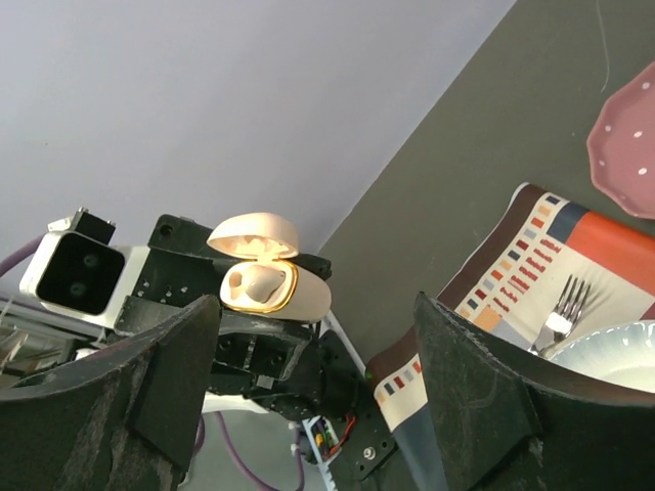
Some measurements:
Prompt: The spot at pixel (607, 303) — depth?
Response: 355 mm

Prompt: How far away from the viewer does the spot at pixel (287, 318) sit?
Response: 165 mm

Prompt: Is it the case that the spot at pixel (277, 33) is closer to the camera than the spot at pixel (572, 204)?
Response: no

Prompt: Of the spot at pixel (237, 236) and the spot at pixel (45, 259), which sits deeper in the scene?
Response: the spot at pixel (45, 259)

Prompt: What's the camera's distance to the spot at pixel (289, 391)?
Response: 413 mm

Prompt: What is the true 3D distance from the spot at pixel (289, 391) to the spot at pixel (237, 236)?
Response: 293 mm

